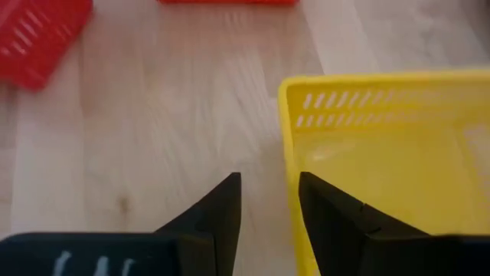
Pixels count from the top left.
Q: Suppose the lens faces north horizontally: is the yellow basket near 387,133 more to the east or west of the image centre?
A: East.
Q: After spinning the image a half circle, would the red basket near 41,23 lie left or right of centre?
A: Right.
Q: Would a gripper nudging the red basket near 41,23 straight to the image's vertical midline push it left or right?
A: Right.
